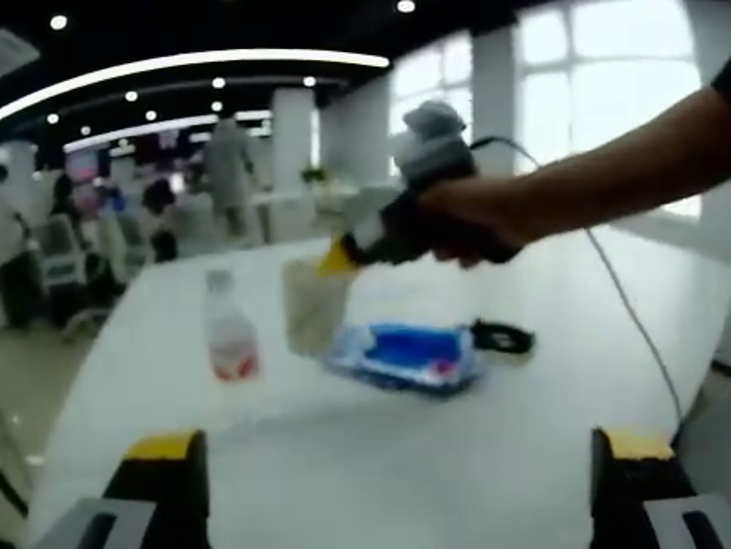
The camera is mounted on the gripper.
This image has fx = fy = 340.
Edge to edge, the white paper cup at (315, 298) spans 6.0 cm.
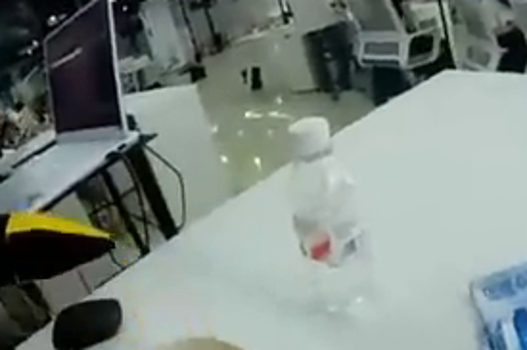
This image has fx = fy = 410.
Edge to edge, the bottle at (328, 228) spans 5.2 cm.
